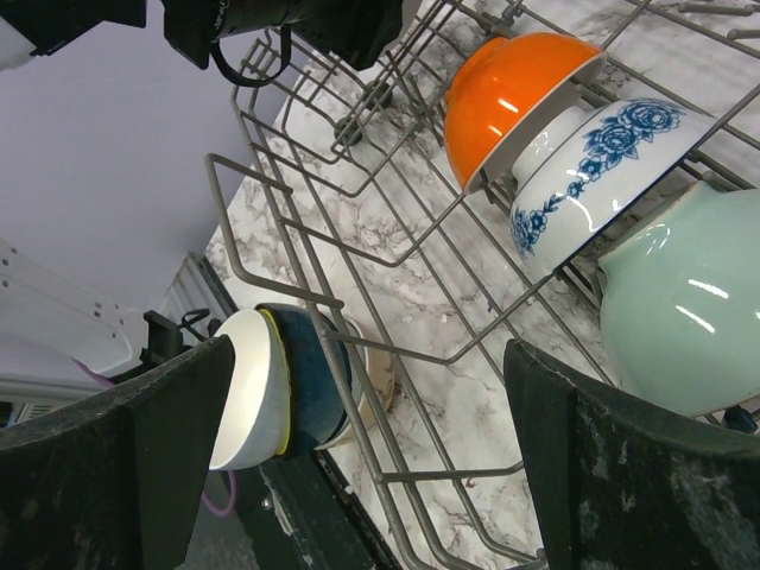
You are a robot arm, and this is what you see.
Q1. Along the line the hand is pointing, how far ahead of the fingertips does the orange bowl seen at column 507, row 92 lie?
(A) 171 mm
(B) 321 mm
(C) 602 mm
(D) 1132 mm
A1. (A) 171 mm

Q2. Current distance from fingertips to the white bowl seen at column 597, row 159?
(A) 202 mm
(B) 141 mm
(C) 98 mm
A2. (B) 141 mm

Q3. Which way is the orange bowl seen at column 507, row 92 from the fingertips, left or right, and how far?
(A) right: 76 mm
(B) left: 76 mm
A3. (A) right: 76 mm

